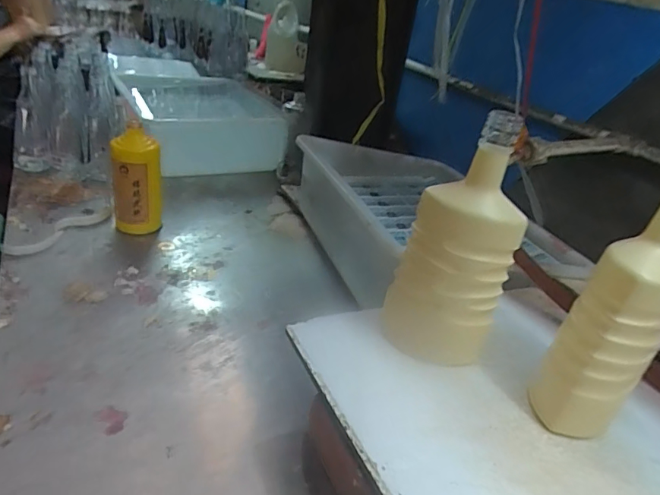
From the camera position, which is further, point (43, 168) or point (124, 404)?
point (43, 168)

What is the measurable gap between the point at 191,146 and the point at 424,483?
830 mm

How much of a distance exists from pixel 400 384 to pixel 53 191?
72.6 centimetres

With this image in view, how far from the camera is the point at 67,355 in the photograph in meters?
0.562

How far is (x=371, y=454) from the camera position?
381 mm

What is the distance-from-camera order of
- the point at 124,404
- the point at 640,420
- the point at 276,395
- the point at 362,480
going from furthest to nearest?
1. the point at 276,395
2. the point at 124,404
3. the point at 640,420
4. the point at 362,480

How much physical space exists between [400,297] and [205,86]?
2.735 ft

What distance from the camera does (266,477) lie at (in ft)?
1.553

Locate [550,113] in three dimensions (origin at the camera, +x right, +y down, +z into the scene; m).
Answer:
(0.397, -0.242, 0.841)

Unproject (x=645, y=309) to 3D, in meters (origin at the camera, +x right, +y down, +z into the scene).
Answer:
(0.251, 0.049, 0.371)

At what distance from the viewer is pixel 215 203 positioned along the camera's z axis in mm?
950

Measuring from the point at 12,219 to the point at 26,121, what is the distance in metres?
0.204

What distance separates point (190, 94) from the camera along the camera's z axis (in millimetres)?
1168

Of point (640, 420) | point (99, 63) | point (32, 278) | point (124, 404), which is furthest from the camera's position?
point (99, 63)

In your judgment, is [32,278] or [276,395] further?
[32,278]

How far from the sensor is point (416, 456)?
1.257ft

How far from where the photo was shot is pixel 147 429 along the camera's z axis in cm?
49.6

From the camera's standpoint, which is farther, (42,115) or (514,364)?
(42,115)

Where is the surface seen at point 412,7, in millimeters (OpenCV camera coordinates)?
(166, -481, 932)

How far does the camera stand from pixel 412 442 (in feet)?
1.297

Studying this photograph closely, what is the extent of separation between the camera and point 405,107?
43.91 inches

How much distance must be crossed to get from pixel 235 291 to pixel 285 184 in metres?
0.377

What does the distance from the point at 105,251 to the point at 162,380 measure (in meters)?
0.296
